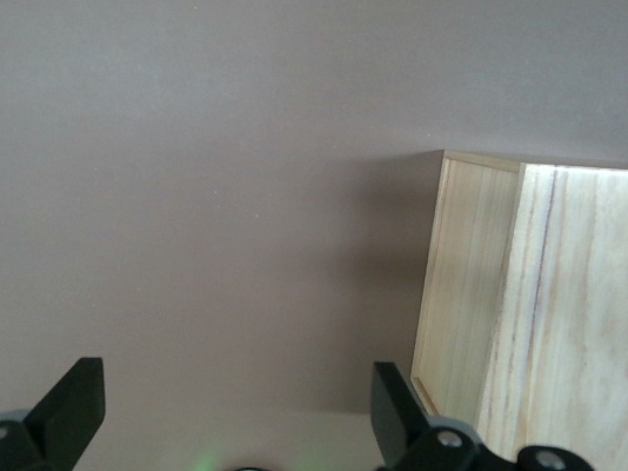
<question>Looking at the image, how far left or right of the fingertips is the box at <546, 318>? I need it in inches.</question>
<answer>Right by 11.1 inches</answer>
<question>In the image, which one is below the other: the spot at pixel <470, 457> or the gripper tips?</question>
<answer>The spot at pixel <470, 457></answer>
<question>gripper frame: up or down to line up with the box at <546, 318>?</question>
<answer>Down</answer>
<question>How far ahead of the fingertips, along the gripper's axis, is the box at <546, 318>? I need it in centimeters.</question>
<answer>27.1 centimeters</answer>
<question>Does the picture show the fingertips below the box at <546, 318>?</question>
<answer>Yes</answer>
